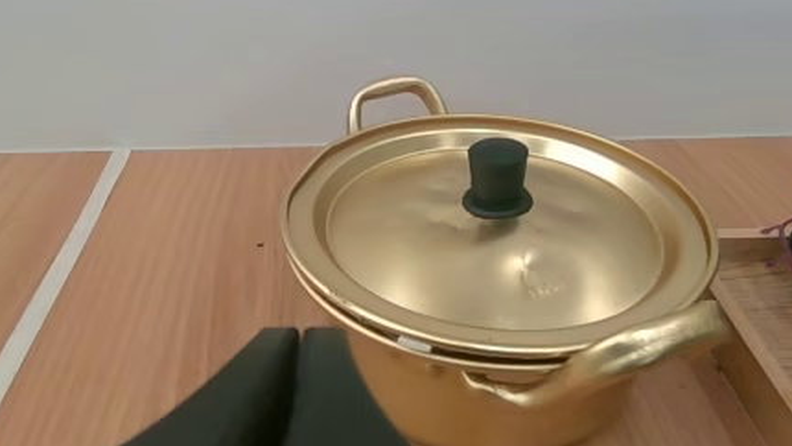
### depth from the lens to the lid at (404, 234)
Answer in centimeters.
27.8 cm

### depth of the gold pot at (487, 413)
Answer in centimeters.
25.0 cm

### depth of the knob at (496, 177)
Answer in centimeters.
27.6 cm

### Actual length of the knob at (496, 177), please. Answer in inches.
1.3 in

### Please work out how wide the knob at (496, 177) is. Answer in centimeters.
2.1 cm

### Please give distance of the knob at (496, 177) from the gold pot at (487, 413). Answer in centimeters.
8.7 cm

